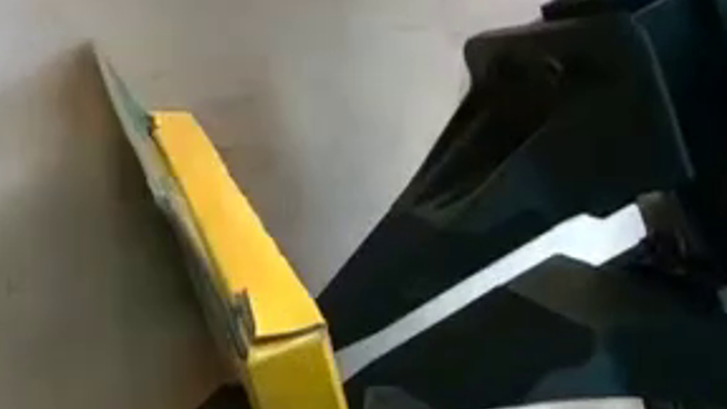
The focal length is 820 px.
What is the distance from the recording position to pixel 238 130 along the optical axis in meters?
0.164

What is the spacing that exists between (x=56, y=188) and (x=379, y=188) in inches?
4.06

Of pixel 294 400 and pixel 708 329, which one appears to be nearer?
pixel 294 400

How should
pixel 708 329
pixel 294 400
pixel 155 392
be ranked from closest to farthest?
pixel 294 400, pixel 155 392, pixel 708 329

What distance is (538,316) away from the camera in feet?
0.588

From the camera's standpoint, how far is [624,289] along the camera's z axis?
18.5 cm

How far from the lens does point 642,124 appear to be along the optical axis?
0.162 meters

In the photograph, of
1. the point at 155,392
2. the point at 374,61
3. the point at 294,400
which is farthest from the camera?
the point at 374,61

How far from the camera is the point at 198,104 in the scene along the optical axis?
6.05 inches

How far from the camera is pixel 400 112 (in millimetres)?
223

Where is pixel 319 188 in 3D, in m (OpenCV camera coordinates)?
(-0.011, -0.004, 0.188)

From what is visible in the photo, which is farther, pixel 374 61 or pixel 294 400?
pixel 374 61

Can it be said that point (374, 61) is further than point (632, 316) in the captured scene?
Yes

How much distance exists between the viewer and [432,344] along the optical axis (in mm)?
180

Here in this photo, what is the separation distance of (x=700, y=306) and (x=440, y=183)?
0.190 feet

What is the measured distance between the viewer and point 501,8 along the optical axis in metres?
0.286

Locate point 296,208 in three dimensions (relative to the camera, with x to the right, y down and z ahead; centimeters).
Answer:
(-1.5, 0.1, 18.1)

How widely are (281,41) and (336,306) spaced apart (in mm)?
58

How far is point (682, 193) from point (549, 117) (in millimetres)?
30

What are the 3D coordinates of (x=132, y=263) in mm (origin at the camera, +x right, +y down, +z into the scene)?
(-40, 10, 137)

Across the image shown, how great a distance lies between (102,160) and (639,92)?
9.7 centimetres

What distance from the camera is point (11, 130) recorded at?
4.58 inches

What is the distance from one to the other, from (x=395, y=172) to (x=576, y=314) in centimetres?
6.4
